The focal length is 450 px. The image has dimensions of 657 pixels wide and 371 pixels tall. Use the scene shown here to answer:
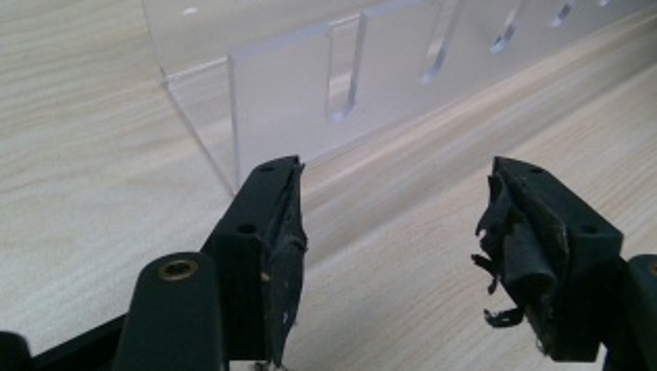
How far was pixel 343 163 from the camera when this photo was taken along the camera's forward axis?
17.5cm

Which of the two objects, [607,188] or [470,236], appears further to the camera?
[607,188]

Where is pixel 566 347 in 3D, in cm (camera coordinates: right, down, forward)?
(4.1, 2.8, 7.6)

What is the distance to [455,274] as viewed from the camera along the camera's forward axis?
15.7 cm

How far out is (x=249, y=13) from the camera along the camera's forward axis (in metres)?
0.180

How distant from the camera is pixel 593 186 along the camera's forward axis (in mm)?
186

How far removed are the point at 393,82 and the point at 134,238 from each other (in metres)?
0.098

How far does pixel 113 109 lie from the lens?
0.574ft

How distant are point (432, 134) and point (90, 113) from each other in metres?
0.133

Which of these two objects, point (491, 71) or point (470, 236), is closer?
point (470, 236)

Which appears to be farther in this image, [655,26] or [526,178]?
[655,26]

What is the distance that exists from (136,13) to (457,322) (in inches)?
7.28

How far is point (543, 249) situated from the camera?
0.080 meters

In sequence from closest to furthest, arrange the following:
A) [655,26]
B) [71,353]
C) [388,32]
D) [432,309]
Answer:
[71,353] → [388,32] → [432,309] → [655,26]

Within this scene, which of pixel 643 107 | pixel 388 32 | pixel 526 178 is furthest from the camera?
pixel 643 107

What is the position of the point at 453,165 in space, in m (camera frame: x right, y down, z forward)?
(0.051, -0.008, 0.181)

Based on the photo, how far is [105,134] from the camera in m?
0.169

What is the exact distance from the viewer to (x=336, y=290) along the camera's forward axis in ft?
0.488

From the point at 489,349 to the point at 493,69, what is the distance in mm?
115

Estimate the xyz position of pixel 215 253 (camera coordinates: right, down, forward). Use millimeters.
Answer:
(-18, 11, 76)

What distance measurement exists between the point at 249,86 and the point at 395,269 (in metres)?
0.081

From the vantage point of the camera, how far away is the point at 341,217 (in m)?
0.163

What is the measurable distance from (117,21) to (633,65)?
0.259 m
